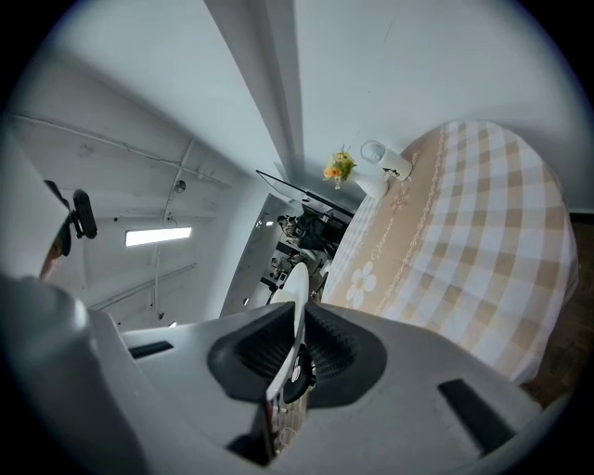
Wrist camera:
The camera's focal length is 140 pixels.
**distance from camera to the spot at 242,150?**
136.5 cm

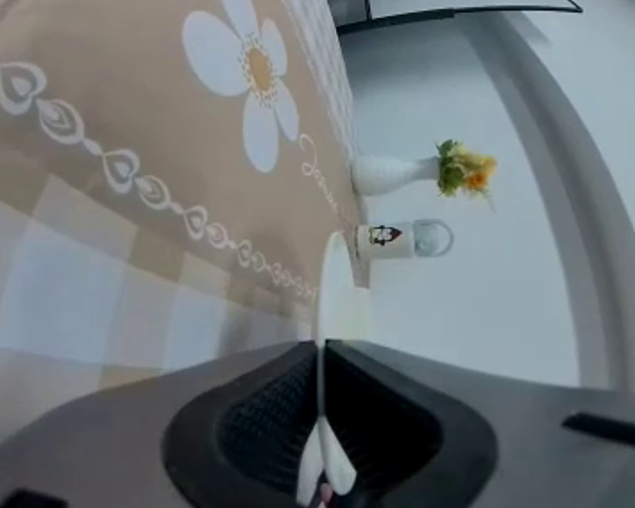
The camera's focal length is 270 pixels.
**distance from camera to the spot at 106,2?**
6.7 cm

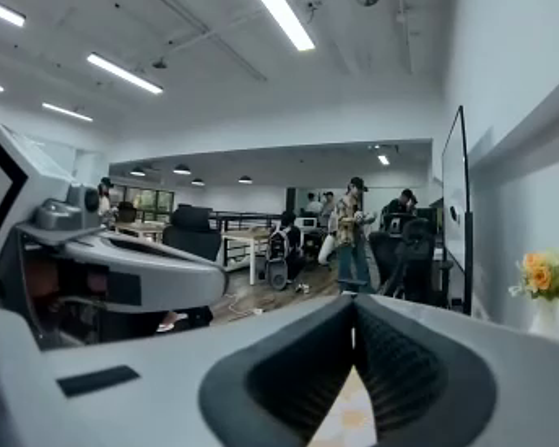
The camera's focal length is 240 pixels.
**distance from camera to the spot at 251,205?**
497.4 cm

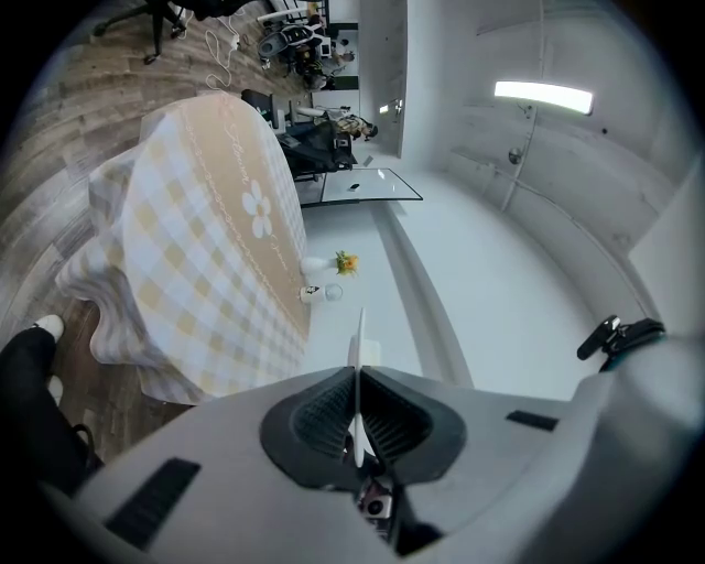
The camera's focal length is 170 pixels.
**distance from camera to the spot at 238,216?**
34.3 cm

